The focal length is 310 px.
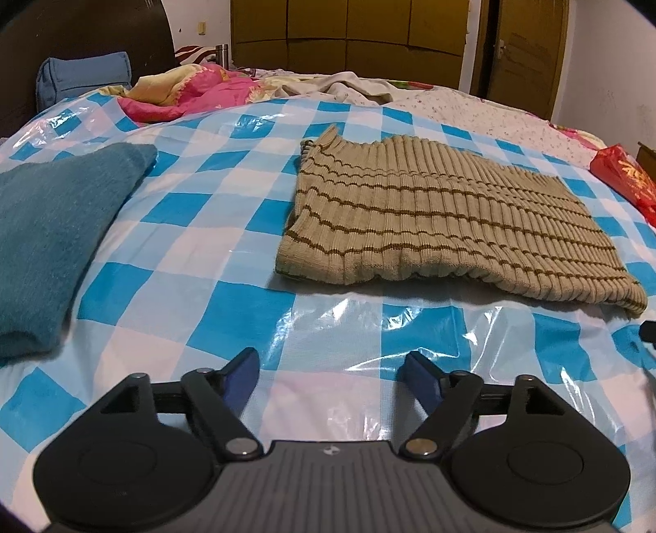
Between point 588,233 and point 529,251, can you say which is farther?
point 588,233

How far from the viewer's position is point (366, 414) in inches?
5.50

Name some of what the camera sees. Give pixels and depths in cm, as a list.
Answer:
- striped sweater (443,221): 21.5 cm

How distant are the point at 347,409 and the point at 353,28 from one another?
2.216 m

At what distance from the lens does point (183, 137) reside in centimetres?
37.1

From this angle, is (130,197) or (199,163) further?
(199,163)

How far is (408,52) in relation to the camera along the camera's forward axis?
1.567 metres

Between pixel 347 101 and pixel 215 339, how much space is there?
566mm

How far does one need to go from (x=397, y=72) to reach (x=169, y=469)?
88.80 inches

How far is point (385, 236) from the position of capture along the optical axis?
0.655 feet

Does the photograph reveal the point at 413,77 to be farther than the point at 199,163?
Yes

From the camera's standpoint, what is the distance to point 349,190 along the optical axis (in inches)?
9.32

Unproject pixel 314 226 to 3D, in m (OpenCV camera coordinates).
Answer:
(-0.010, -0.040, 0.201)

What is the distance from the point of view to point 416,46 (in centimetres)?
152.6

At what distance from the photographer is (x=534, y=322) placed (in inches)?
6.95

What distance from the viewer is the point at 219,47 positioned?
1056 mm

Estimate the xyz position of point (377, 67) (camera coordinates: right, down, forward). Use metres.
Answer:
(0.319, -1.469, 1.671)

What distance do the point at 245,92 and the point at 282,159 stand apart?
1.609 ft
